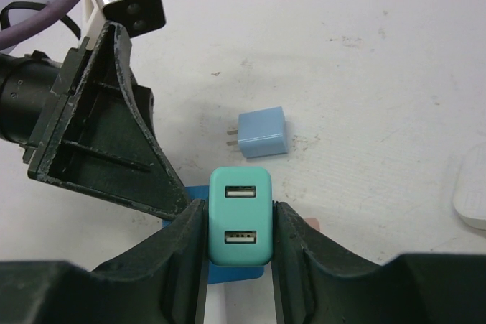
### Suppose the image is a map with north at the top. Is the teal plug north of the blue cubic plastic socket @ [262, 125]?
(a) yes
(b) no
(b) no

### After turning the picture upside down, would the blue cubic plastic socket end up nearer the bottom edge than the teal plug?
(a) no
(b) yes
(b) yes

